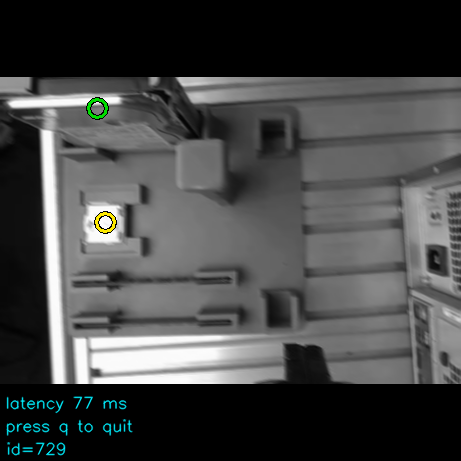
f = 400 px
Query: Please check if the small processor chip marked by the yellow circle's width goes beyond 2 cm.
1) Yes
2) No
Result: 1
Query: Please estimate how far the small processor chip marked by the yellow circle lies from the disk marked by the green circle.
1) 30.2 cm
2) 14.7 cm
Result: 2
